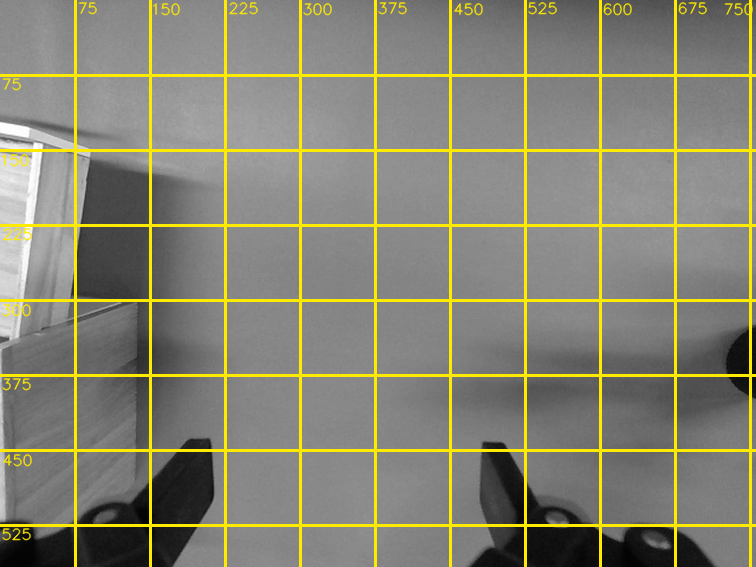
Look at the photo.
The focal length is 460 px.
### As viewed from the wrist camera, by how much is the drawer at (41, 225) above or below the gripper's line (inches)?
up: 3.4

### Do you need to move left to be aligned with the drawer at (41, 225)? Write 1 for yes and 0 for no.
1

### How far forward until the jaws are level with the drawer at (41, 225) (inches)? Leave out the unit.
10.5

